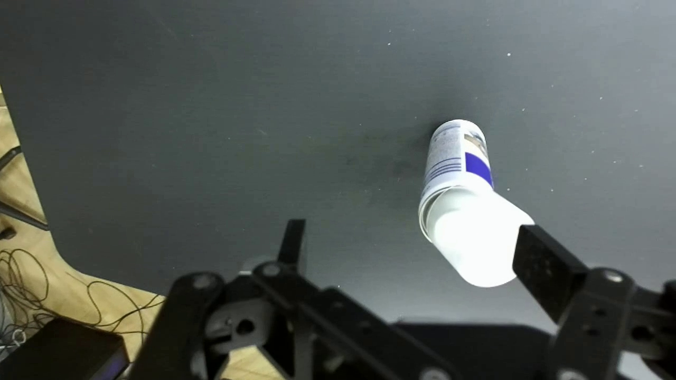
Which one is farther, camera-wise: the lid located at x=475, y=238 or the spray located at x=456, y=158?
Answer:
The farther one is the spray.
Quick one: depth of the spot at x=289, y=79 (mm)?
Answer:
Its depth is about 463 mm.
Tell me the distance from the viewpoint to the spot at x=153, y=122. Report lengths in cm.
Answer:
Looks like 54.4 cm.
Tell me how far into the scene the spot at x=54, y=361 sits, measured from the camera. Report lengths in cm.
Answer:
The spot at x=54, y=361 sits about 210.7 cm away.
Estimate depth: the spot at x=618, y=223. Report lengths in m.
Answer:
About 0.444 m.
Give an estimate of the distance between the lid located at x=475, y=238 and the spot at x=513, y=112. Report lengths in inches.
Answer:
roughly 8.5 in
